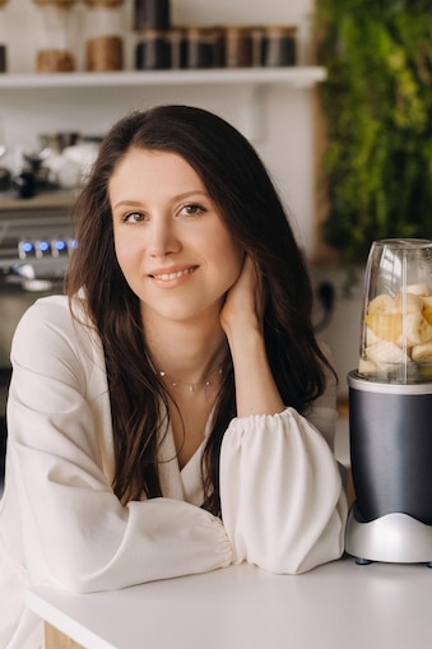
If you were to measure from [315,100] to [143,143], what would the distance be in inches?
76.0

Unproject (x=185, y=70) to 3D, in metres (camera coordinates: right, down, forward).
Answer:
(-0.08, -0.65, 3.49)

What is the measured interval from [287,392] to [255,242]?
0.25 meters

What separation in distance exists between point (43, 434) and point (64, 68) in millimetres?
1766

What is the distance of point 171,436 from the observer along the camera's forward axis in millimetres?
1972

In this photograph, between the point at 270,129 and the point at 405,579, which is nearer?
the point at 405,579

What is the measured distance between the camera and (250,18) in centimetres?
369

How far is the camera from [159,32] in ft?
11.4

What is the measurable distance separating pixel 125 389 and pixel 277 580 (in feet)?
1.20

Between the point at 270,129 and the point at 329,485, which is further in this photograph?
the point at 270,129

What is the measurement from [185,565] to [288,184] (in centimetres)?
216

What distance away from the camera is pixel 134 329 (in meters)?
1.97

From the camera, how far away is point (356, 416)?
1820mm

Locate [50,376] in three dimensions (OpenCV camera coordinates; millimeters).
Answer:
(-228, 72, 1872)

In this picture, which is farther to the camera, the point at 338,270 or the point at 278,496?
the point at 338,270

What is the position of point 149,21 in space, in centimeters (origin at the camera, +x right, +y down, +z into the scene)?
(-17, -77, 346)

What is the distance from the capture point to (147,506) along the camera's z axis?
5.84 ft

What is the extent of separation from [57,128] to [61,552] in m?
2.03

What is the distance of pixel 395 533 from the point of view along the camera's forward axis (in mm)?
1772

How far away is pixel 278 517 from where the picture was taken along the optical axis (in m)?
1.82

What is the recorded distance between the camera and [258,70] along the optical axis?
11.6 ft
